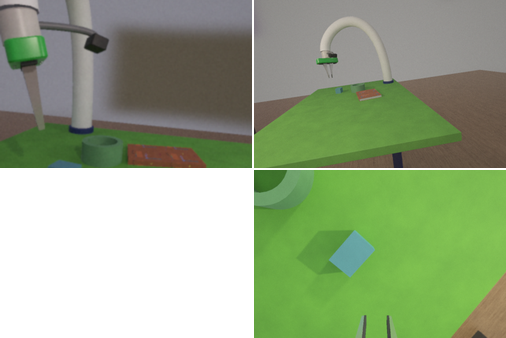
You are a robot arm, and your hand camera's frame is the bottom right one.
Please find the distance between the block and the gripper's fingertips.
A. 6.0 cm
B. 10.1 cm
B.
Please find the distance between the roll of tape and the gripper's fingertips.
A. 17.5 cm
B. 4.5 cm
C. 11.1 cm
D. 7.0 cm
A.
